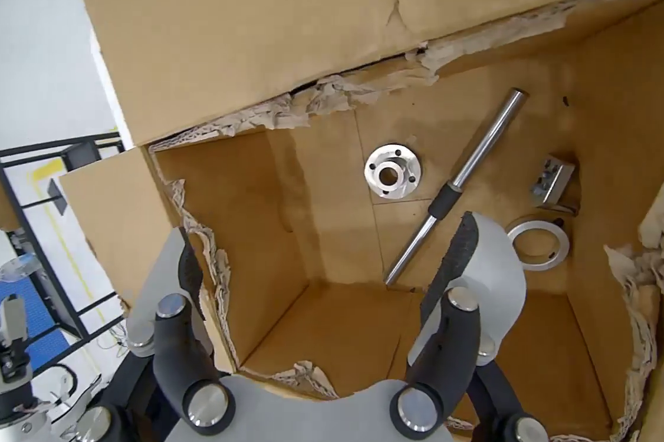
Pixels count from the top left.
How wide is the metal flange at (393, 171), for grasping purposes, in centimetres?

roughly 5.7 cm

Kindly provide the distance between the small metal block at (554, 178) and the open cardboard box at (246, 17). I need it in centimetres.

Close to 24.1 cm.

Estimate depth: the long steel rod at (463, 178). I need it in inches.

Around 9.9 in.

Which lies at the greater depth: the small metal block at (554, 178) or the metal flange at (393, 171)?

The metal flange.

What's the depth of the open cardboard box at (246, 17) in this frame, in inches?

That's 5.4 in.

